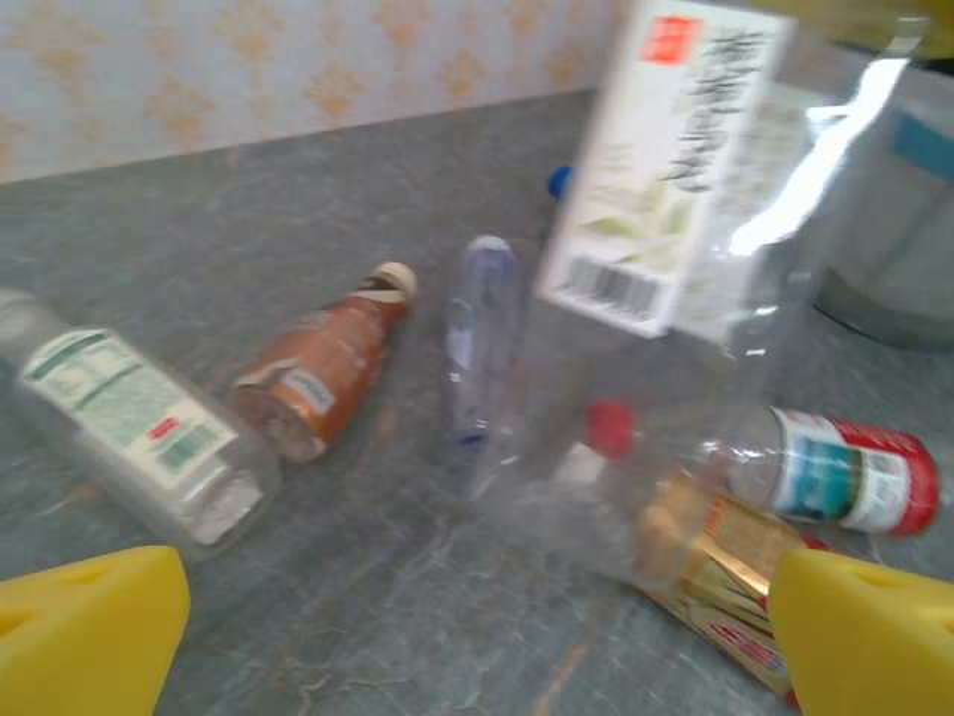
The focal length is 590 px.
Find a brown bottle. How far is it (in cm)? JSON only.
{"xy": [321, 373], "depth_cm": 31.0}
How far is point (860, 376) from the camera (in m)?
0.453
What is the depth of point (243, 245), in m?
0.456
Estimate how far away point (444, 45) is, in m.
0.593
